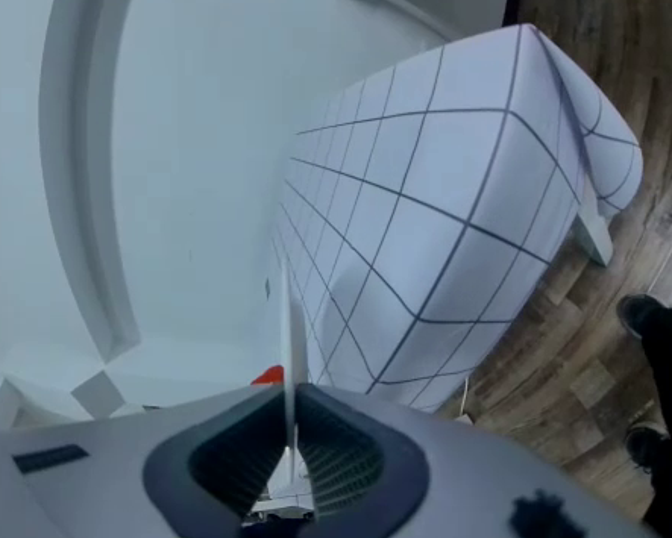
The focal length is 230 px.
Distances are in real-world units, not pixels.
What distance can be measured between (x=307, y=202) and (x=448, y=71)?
30.6 centimetres

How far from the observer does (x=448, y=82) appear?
0.414 feet

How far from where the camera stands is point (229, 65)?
414 millimetres

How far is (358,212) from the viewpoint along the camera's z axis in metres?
0.23

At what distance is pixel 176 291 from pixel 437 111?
35.94 inches

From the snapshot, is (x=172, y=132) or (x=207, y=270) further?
(x=207, y=270)

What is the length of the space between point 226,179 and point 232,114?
18.2 centimetres

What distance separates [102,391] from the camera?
66.4cm

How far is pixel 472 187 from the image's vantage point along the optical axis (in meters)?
0.12

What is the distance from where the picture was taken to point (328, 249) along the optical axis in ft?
0.94

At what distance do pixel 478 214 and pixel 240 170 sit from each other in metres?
0.62

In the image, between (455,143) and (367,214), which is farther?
(367,214)

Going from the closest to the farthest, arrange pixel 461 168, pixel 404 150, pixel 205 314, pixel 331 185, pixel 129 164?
pixel 461 168 → pixel 404 150 → pixel 331 185 → pixel 129 164 → pixel 205 314

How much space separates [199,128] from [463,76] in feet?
2.02

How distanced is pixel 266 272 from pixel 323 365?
1.676 ft

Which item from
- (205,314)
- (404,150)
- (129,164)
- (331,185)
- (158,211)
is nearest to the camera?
(404,150)

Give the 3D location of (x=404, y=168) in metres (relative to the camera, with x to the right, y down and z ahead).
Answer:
(0.054, -0.076, 0.169)

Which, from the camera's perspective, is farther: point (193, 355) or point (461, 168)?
point (193, 355)

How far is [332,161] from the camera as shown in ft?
1.00

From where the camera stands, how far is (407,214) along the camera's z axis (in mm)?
162

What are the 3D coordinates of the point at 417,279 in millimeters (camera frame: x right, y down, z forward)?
(54, 7, 150)

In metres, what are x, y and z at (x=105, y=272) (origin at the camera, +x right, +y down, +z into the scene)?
(-0.822, 0.016, 0.577)

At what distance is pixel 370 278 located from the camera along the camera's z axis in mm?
194
